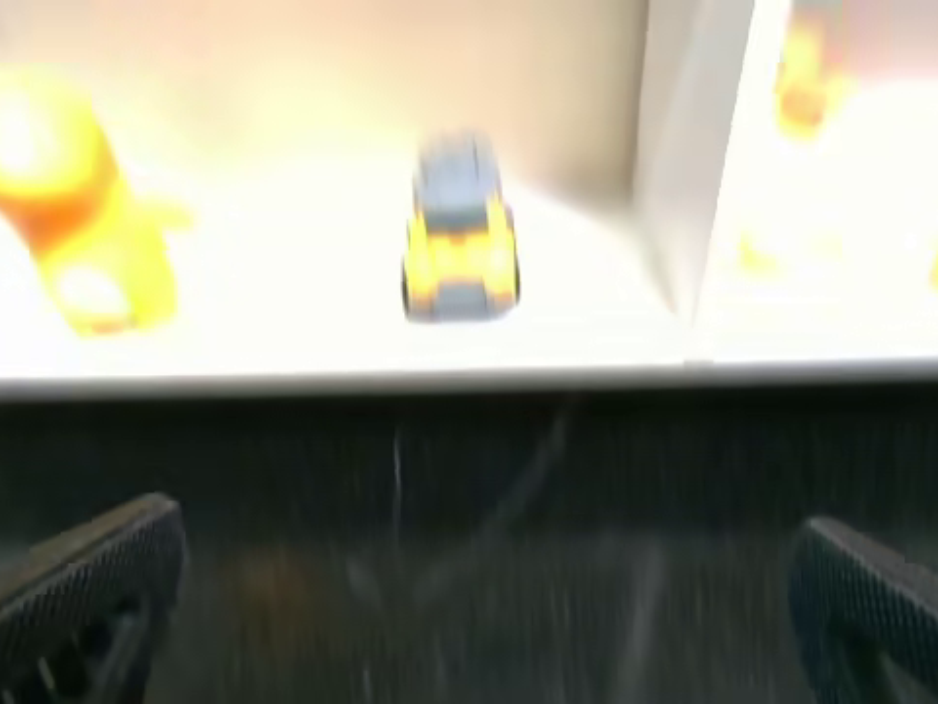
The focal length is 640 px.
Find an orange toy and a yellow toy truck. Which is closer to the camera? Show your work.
Orange toy: at (34, 159), depth ≈ 28.2 cm
Yellow toy truck: at (460, 266), depth ≈ 33.2 cm
Comparison: 28.2 < 33.2
Answer: orange toy
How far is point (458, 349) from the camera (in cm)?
33.4
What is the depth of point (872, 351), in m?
0.31
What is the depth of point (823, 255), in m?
0.37
